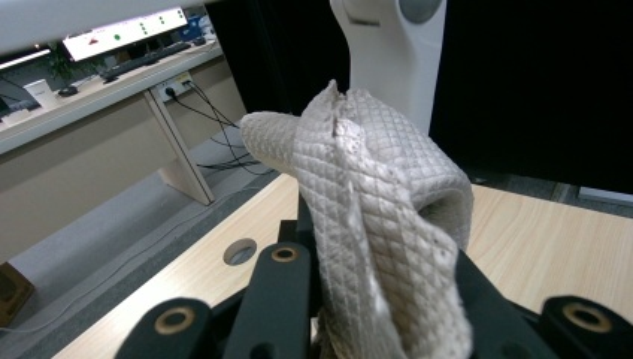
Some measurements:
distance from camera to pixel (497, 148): 1.12 metres
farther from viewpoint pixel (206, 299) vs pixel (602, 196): Pixel (602, 196)
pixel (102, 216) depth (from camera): 2.07 metres
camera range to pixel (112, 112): 1.36 metres
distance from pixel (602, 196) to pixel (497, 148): 0.39 metres
